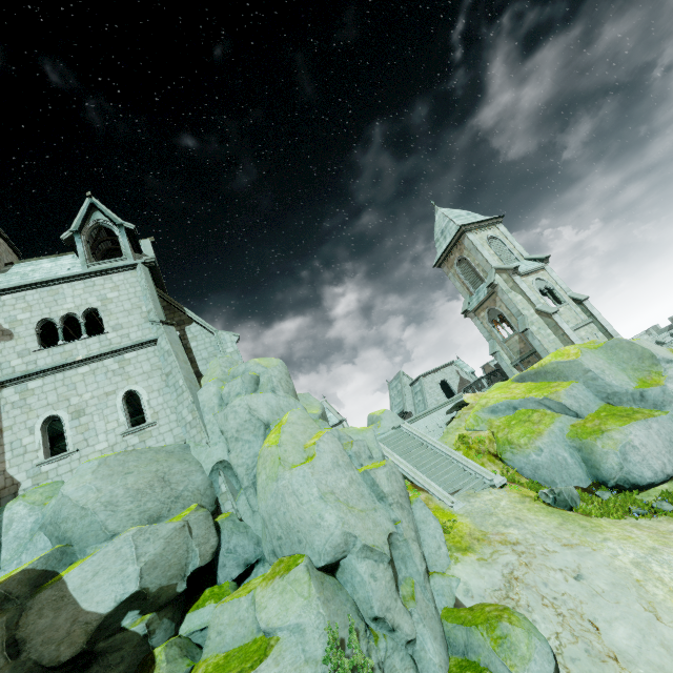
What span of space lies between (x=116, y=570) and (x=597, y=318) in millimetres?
33925

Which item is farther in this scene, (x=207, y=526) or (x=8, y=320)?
(x=8, y=320)

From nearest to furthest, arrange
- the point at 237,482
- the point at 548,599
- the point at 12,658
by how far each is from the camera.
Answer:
the point at 12,658 → the point at 548,599 → the point at 237,482

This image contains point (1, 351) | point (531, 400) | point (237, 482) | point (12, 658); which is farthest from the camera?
point (531, 400)

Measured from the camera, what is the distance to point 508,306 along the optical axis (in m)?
28.9

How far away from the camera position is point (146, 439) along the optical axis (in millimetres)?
15102

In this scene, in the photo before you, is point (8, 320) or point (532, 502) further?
point (8, 320)

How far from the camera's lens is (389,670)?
852 cm

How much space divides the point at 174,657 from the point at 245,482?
528cm

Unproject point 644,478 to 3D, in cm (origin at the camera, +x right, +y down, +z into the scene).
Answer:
(1367, 633, 1495)

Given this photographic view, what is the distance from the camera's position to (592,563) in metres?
10.8

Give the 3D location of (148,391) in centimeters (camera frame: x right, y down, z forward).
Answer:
(-899, 265, 1612)

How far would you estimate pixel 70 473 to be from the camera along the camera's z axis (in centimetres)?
1388

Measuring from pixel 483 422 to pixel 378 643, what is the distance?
14.7m

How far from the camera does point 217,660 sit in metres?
8.51

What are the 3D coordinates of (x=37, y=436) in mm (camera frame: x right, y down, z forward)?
(-12683, 4257, 14266)

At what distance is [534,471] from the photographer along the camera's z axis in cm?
1692

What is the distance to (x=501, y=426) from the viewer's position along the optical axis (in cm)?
1980

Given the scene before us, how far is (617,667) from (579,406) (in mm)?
12800

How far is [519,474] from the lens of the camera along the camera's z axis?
57.2 ft

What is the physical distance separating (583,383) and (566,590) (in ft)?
41.8

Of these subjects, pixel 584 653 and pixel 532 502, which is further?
pixel 532 502

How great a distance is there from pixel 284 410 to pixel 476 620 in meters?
9.51
